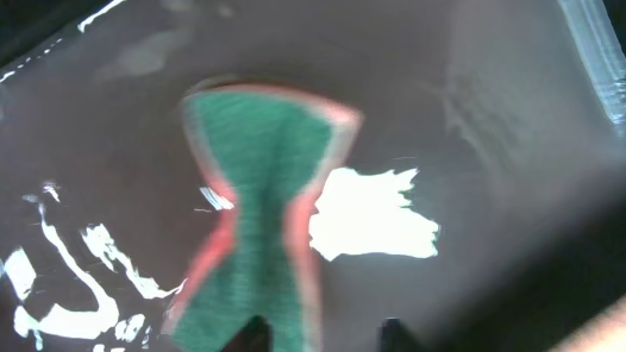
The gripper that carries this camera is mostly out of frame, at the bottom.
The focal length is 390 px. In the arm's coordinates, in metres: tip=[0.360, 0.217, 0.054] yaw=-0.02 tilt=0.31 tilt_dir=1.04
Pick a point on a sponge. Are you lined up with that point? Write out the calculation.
Sponge: at (269, 132)
Where the gripper would land: (299, 260)
Offset right in the image ≈ -0.012 m
Offset up in the image ≈ 0.049 m
Image right, in the arm's axes = (cos(yaw), sin(yaw)) = (cos(-0.02), sin(-0.02)) = (1.000, -0.020)
Image up, in the arm's axes = (-sin(yaw), cos(yaw)) = (0.020, 1.000)
Move = offset right · image right + offset up · image up = -0.012 · (1.000, -0.020) + 0.049 · (0.020, 1.000) = (-0.011, 0.049) m
Target = tip + move = (0.360, 0.217) + (-0.011, 0.049) = (0.349, 0.266) m
Distance to move = √((-0.011)² + 0.049²) = 0.050 m
Lined up (within 0.02 m)? 0.050 ≥ 0.02, so no
